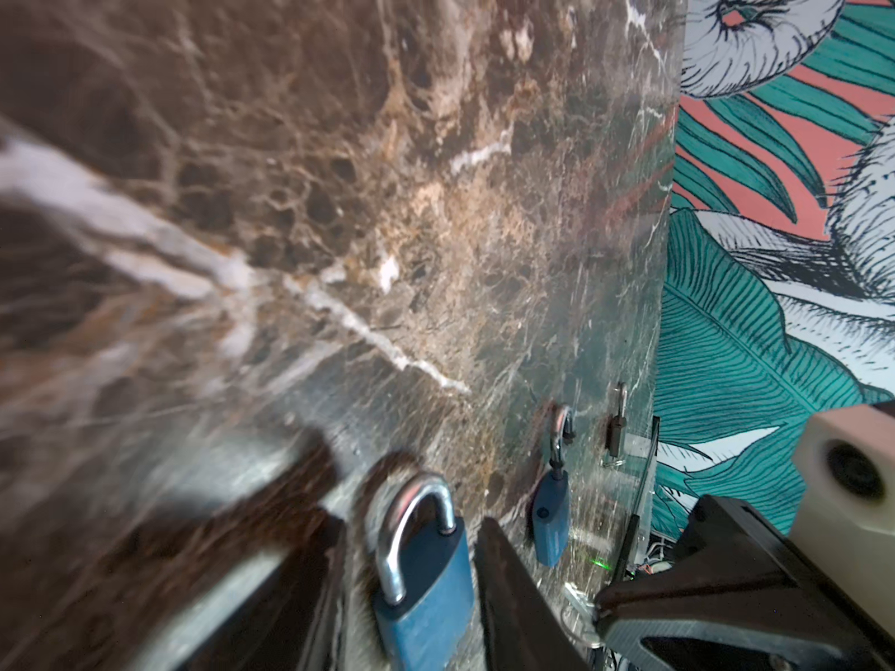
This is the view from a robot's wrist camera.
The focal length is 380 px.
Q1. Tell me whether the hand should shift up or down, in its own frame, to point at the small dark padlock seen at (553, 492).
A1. Down.

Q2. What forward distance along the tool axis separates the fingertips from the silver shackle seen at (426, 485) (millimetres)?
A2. 18 mm.

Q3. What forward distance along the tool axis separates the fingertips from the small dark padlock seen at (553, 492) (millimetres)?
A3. 87 mm.

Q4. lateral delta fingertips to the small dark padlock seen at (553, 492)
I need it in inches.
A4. 3.2 in to the right.

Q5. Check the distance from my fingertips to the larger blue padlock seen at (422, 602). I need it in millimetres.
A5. 27 mm.

